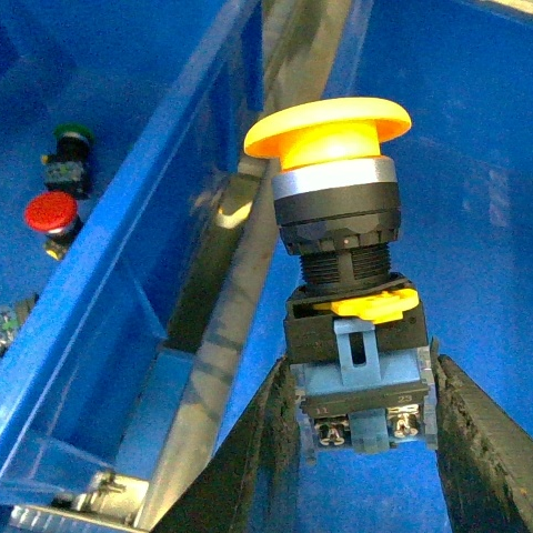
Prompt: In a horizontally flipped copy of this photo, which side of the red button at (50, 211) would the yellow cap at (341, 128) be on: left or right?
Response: left

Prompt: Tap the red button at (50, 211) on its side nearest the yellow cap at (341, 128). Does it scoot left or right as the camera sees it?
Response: left

